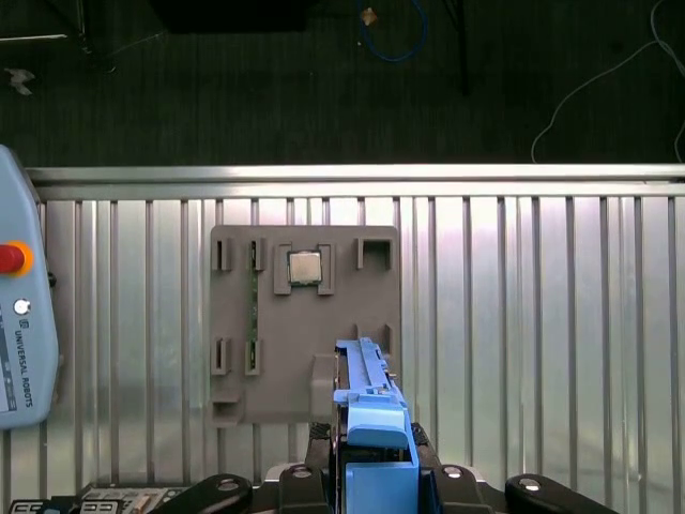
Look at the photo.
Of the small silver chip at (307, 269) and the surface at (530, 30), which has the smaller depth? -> small silver chip at (307, 269)
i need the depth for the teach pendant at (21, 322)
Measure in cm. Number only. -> 42.8
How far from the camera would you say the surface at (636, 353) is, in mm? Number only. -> 480
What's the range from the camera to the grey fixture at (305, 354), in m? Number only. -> 0.465
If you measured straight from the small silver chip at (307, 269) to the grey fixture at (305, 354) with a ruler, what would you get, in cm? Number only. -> 9.5
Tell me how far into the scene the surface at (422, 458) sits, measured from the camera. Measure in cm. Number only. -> 12.1
